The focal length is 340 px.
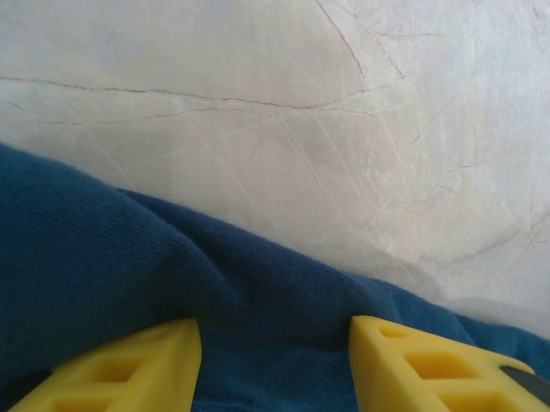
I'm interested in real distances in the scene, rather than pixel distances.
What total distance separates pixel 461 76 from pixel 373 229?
70mm

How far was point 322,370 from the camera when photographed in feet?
0.369

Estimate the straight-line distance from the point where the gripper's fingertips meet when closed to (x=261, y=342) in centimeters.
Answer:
1.6

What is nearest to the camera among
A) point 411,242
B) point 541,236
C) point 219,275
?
point 219,275

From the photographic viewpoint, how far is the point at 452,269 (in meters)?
0.136

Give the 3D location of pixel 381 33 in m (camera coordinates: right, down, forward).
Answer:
(0.037, -0.058, 0.110)

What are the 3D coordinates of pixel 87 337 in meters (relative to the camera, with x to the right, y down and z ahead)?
(-0.041, 0.029, 0.075)

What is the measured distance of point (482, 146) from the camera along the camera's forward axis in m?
0.137

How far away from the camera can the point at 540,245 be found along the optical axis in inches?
6.37

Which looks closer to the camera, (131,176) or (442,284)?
(131,176)

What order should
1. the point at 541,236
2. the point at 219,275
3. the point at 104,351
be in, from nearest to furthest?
1. the point at 104,351
2. the point at 219,275
3. the point at 541,236

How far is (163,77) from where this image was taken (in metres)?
0.084

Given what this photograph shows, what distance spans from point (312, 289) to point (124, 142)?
6.5 centimetres

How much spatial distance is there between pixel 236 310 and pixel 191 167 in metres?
0.044

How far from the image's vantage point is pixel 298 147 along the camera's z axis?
0.102 m

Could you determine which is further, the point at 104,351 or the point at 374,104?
the point at 374,104

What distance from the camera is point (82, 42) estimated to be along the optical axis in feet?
0.251

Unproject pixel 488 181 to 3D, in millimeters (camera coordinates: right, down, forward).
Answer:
(92, -11, 141)

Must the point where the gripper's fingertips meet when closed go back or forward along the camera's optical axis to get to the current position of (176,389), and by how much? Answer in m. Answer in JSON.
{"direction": "back", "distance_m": 0.019}

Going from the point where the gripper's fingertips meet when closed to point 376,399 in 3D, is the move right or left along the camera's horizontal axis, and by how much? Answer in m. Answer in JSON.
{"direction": "right", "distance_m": 0.022}

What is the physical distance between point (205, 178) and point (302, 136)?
0.106 feet

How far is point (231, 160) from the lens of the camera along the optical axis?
9.4cm

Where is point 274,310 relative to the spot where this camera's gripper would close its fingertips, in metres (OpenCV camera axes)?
(0.001, -0.004, 0.009)

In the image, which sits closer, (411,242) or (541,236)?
(411,242)

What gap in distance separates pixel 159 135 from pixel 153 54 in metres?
0.020

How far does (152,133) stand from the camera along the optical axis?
85 mm
